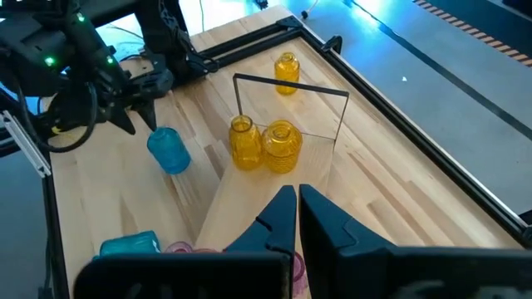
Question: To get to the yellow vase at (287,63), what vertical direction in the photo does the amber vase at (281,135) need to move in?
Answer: up

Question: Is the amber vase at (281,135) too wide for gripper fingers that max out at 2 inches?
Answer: yes

